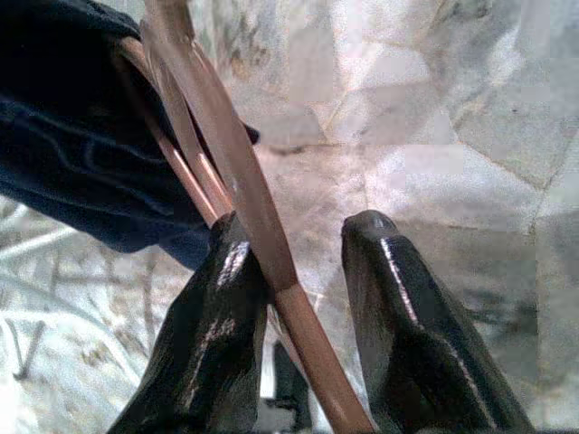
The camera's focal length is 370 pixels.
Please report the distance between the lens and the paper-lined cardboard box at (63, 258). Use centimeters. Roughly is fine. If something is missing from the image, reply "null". null
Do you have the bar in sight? yes
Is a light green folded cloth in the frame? no
